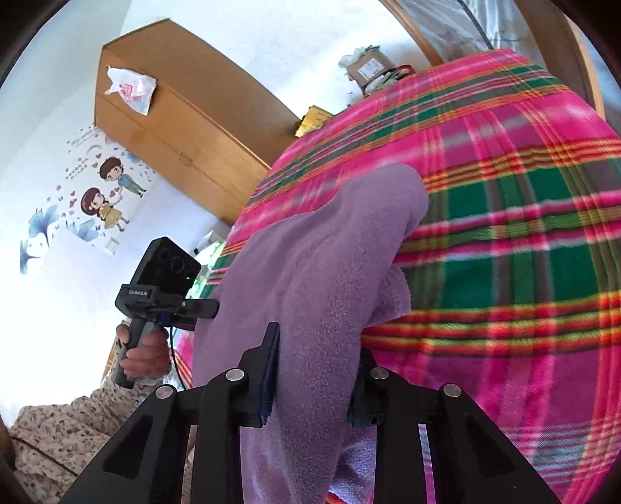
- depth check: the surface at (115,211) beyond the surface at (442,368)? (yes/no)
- Yes.
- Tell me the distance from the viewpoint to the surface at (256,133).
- 1175 mm.
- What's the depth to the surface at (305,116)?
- 1302 mm.
